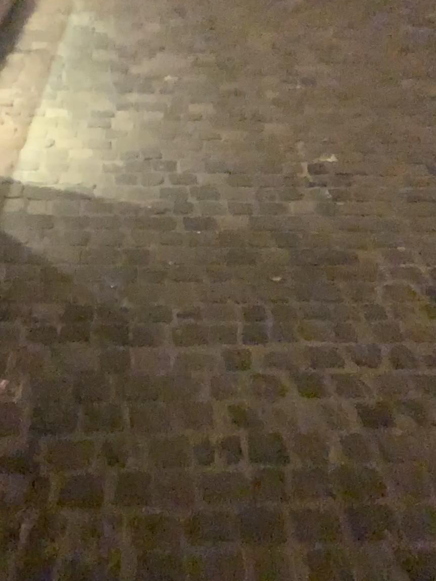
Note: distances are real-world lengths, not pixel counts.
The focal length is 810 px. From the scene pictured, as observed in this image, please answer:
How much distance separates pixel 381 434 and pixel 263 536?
410 mm

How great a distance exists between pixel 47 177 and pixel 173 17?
2.18 m

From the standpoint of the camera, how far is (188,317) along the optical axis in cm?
218

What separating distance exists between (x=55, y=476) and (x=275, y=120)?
2.14 meters

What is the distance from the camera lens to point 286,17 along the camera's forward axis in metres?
4.78

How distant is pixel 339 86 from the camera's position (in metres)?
3.83

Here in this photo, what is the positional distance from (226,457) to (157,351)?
1.32 feet

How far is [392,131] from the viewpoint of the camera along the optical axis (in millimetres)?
3394

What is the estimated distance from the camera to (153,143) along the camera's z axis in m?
3.14

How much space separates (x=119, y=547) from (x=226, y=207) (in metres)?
1.43

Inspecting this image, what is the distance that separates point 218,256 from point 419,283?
602 mm

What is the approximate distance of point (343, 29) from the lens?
464 centimetres

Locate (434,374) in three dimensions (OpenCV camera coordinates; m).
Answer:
(0.54, 0.21, 2.03)

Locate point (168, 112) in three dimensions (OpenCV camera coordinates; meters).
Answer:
(-0.21, -0.76, 3.42)

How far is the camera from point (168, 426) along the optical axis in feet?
5.98

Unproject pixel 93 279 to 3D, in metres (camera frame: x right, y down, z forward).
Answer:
(-0.36, -0.03, 2.31)

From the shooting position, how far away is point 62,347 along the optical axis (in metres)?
2.04

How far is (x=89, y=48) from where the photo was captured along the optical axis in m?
4.11
